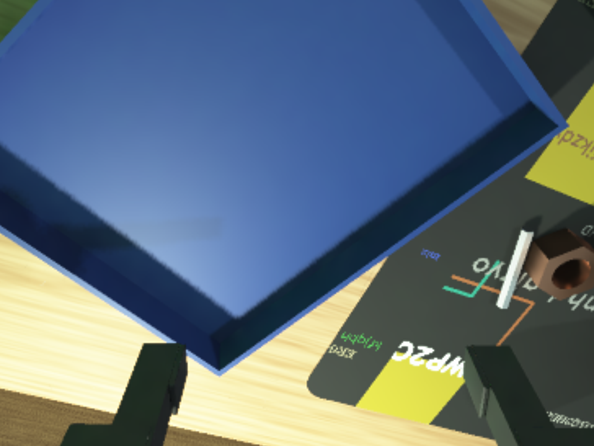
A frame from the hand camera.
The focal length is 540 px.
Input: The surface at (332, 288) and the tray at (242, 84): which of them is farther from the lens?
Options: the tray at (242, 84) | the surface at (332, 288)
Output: the surface at (332, 288)
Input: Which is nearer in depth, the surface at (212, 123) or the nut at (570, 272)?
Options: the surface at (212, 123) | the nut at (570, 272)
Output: the surface at (212, 123)
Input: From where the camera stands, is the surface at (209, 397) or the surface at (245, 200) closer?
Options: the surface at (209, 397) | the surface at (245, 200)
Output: the surface at (245, 200)
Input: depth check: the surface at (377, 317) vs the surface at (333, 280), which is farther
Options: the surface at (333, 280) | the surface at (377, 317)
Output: the surface at (377, 317)
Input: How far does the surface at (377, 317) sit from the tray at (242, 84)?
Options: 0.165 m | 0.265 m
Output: 0.165 m
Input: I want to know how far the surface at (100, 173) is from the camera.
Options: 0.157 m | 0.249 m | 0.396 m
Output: 0.249 m
